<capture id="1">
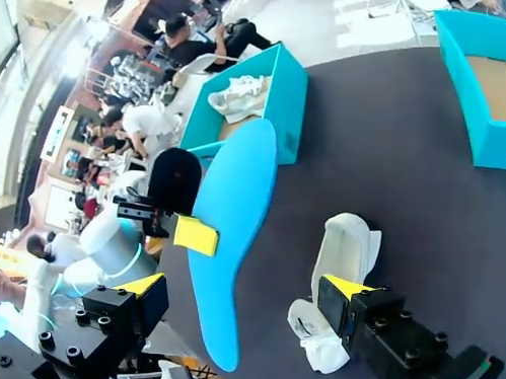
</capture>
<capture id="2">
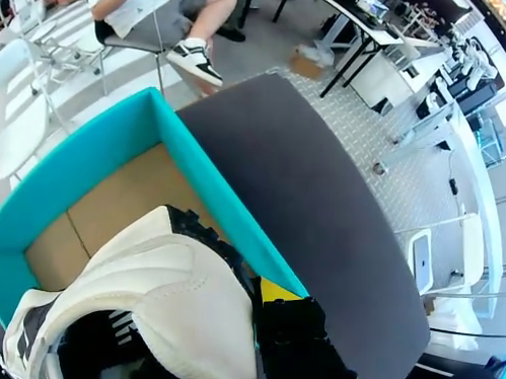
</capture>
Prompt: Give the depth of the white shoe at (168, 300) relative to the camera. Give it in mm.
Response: 64

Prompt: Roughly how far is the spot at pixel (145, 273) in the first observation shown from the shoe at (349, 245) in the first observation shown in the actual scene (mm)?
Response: 371

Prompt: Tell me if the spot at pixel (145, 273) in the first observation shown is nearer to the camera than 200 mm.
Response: No.

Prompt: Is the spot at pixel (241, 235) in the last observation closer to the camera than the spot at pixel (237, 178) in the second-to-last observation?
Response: No.

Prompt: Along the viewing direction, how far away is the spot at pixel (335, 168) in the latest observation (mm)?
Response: 423

